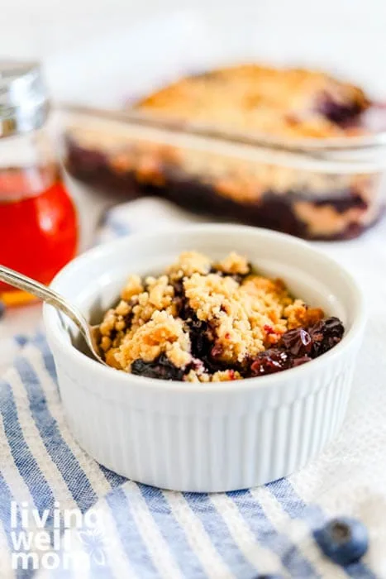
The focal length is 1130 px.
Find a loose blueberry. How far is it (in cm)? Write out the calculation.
Pixel: (343, 540)
Edges: (314, 536), (368, 543)
Apparent size = √((368 - 314)² + (543 - 536)²) = 54 px
Real size ≈ 1.5 cm
Distance = focal length · real size / apparent size = 1130 · 1.5 / 54 = 31.4 cm
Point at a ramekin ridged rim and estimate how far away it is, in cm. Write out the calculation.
Pixel: (224, 385)
Edges: (43, 315), (365, 318)
Apparent size = √((365 - 43)² + (318 - 315)²) = 322 px
Real size ≈ 9.5 cm
Distance = focal length · real size / apparent size = 1130 · 9.5 / 322 = 33.3 cm
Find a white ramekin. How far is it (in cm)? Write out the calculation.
Pixel: (205, 410)
Edges: (59, 383), (354, 363)
Apparent size = √((354 - 59)² + (383 - 363)²) = 296 px
Real size ≈ 8.7 cm
Distance = focal length · real size / apparent size = 1130 · 8.7 / 296 = 33.2 cm
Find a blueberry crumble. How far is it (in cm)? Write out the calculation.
Pixel: (242, 176)
Edges: (69, 141), (378, 174)
Apparent size = √((378 - 69)² + (174 - 141)²) = 311 px
Real size ≈ 13.8 cm
Distance = focal length · real size / apparent size = 1130 · 13.8 / 311 = 50.1 cm
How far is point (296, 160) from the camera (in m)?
0.460
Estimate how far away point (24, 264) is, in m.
0.444
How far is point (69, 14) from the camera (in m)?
0.689
